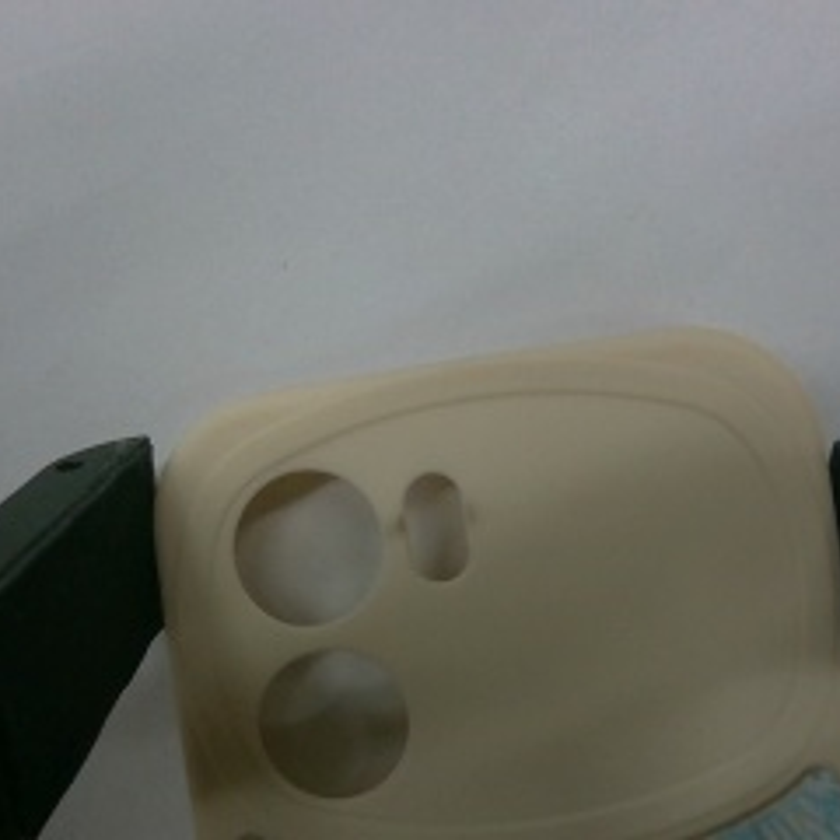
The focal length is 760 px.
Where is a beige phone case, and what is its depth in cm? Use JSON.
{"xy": [502, 558], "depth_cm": 8.1}
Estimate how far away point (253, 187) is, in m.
0.104
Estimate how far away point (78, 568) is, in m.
0.070
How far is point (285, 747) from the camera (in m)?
0.085
